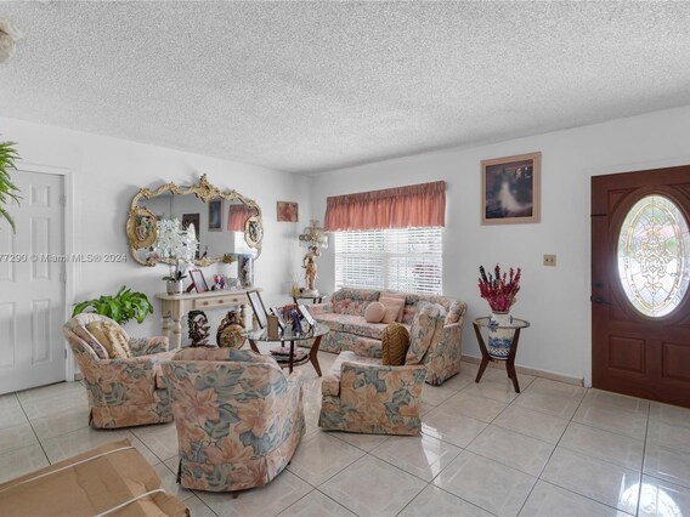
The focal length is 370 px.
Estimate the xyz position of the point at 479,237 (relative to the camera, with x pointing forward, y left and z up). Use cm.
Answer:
(438, -162, 25)

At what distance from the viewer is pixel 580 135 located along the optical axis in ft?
11.9

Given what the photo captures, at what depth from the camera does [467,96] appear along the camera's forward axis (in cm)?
295

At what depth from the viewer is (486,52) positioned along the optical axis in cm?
229

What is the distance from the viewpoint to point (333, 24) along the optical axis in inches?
81.1

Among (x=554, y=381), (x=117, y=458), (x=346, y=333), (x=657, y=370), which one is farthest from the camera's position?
(x=346, y=333)

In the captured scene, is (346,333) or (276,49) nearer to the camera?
(276,49)

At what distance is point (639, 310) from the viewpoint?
330 cm

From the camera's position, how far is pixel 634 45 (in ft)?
7.15

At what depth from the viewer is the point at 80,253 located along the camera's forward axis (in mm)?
4067

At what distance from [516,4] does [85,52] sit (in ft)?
8.46

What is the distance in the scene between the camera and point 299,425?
101 inches

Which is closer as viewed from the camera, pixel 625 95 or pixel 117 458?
pixel 117 458

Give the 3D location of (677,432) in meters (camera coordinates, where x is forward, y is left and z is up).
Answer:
(2.68, -2.49, -1.31)

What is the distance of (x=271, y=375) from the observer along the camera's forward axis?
2012 millimetres

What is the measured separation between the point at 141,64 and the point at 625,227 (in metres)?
4.21

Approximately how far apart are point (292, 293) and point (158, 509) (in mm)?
4724

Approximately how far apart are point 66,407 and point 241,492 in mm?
2238

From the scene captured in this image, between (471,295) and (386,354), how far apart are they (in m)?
2.05

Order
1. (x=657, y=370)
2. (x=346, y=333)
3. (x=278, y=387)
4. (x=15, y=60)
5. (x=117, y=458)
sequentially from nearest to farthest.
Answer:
(x=117, y=458) → (x=278, y=387) → (x=15, y=60) → (x=657, y=370) → (x=346, y=333)

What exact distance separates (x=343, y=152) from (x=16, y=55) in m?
3.08

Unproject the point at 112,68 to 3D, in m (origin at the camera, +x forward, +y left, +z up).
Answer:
(2.62, 1.59, 1.31)
